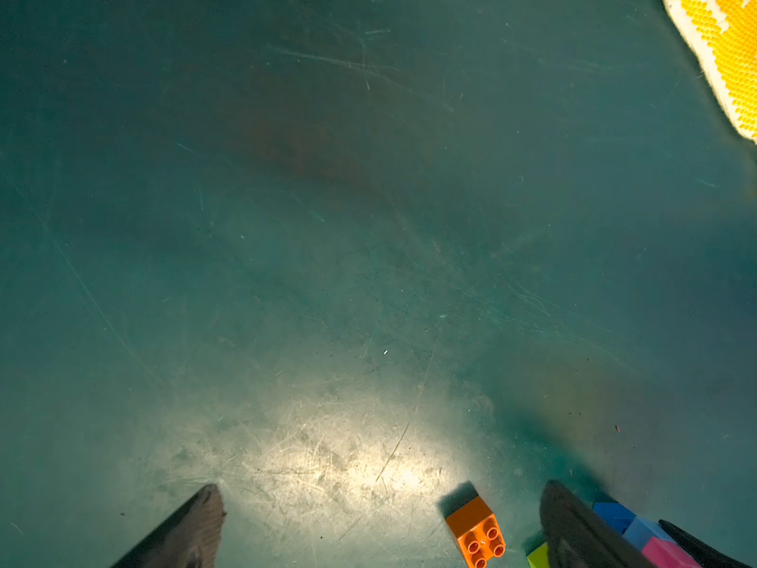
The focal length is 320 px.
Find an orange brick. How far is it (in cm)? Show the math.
Pixel: (473, 521)
Opposite edges: (457, 543), (497, 523)
Apparent size = √((497 - 457)² + (543 - 523)²) = 45 px
True size ≈ 3.1 cm
Distance from the camera = focal length × true size / apparent size = 320 × 3.1 / 45 = 22.0 cm
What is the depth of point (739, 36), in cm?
23.5
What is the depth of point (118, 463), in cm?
17.5
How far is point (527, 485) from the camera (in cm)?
25.5
